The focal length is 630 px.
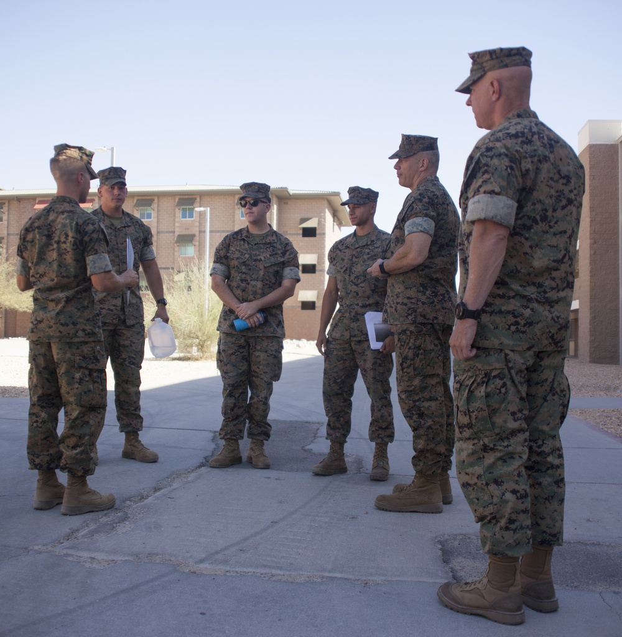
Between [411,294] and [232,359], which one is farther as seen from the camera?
[232,359]

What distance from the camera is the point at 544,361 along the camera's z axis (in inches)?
92.5

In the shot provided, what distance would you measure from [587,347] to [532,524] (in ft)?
60.6

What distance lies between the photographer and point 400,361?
349 cm

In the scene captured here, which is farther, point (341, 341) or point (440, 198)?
point (341, 341)

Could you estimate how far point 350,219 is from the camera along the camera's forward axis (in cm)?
452

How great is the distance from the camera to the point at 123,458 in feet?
14.9

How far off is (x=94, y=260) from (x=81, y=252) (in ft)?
0.36

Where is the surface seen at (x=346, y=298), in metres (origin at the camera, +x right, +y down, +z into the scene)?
(0.25, -0.14, 4.41)

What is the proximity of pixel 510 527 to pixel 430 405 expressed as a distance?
128 centimetres

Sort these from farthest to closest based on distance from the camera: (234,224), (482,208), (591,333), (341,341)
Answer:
1. (234,224)
2. (591,333)
3. (341,341)
4. (482,208)

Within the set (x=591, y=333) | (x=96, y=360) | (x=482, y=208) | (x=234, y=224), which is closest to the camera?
(x=482, y=208)

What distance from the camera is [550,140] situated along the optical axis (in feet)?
7.72

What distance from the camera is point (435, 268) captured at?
3514 millimetres

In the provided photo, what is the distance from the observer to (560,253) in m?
2.35

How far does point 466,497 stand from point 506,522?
182 mm

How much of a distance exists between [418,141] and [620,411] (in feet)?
18.5

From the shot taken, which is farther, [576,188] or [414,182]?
[414,182]

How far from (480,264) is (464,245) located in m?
0.18

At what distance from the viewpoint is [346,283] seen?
4.44 m

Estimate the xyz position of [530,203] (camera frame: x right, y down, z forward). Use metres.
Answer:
(0.82, -0.43, 2.33)

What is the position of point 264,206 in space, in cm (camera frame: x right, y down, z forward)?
(-36, -86, 479)

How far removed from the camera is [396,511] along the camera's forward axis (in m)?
3.45
